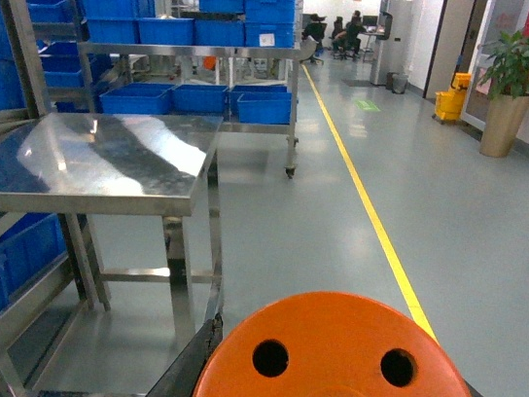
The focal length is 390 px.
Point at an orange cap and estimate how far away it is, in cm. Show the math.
Position in the image: (336, 389)
Opposite edges: (198, 378), (462, 378)
Apparent size = 462 - 198 = 264 px
Real size ≈ 4.6 cm
Distance = focal length × real size / apparent size = 390 × 4.6 / 264 = 6.8 cm
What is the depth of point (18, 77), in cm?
112.7
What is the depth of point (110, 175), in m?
0.79
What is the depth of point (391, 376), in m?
0.07
